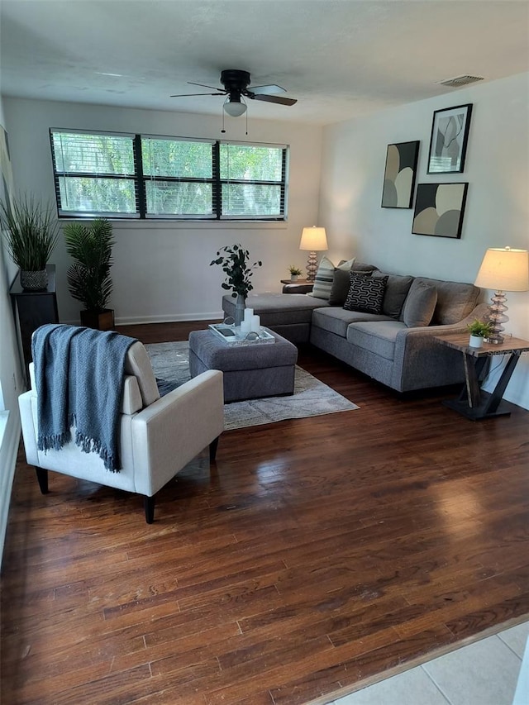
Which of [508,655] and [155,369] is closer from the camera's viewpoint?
[508,655]

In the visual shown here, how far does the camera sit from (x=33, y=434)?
2369mm

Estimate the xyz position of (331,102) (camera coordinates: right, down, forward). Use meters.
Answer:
(0.69, -2.58, 4.84)

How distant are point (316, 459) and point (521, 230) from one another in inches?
99.7

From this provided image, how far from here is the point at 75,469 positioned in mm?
2371

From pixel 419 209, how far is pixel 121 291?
11.9ft

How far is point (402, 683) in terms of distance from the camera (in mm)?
1585

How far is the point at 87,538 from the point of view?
224cm

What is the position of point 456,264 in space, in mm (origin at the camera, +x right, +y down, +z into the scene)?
(1817, -828, 4426)

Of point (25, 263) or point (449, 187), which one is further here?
point (449, 187)

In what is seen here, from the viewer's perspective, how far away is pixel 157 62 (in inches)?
137

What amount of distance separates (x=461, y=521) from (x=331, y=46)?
3.00m

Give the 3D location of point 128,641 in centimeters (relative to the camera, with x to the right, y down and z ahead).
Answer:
(-50, 106, 171)

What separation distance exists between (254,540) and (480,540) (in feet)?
3.63

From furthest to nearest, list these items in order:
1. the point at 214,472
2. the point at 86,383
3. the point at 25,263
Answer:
the point at 25,263, the point at 214,472, the point at 86,383

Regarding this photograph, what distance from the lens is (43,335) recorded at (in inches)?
87.0

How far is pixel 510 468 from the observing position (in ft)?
9.70

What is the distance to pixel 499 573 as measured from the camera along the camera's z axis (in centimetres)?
208

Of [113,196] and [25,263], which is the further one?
[113,196]

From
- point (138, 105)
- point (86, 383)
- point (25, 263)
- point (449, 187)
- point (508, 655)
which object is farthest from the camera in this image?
point (138, 105)

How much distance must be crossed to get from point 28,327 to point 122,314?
7.83ft

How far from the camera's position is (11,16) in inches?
104

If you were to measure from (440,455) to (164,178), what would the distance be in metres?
4.61
